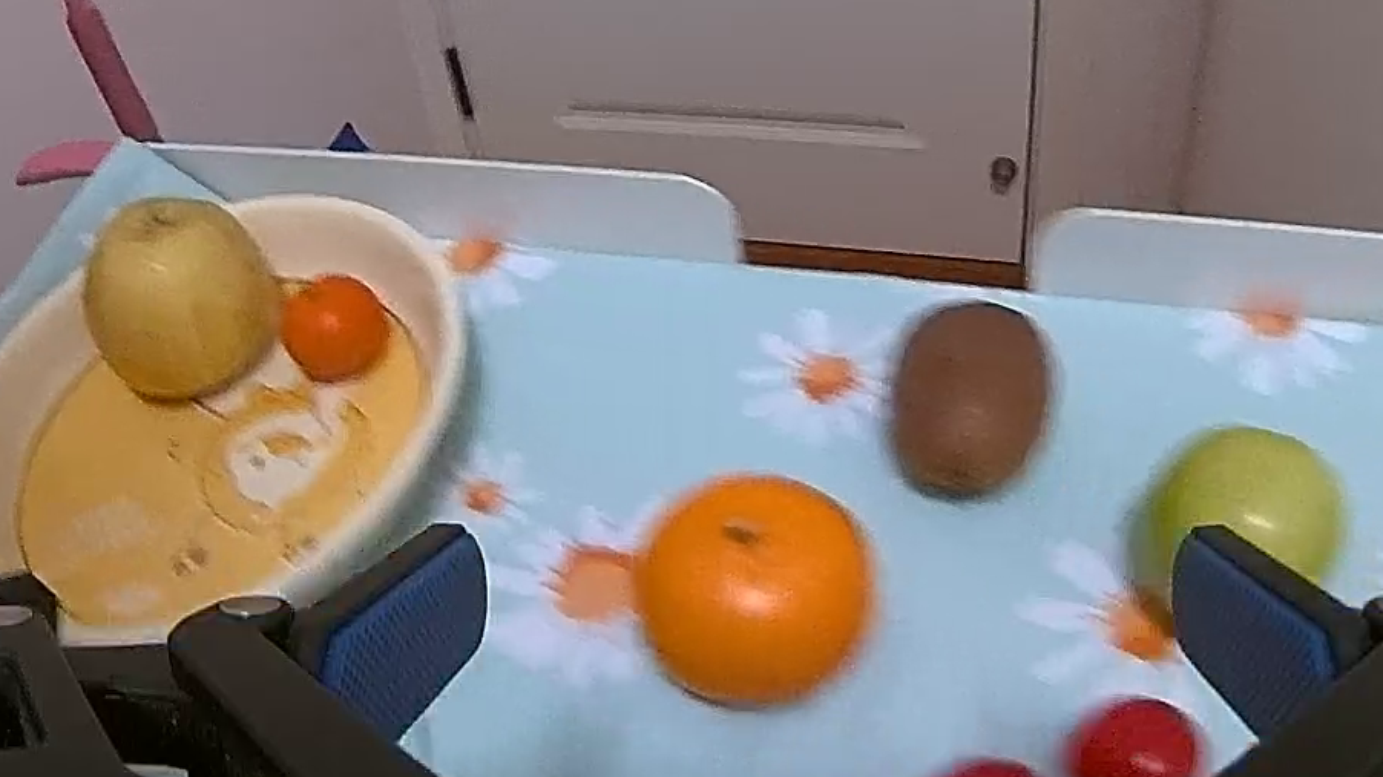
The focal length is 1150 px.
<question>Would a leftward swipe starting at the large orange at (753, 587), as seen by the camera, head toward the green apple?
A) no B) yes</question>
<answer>A</answer>
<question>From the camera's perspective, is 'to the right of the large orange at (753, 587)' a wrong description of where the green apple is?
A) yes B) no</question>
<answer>B</answer>
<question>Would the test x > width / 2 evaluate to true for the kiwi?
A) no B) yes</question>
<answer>B</answer>
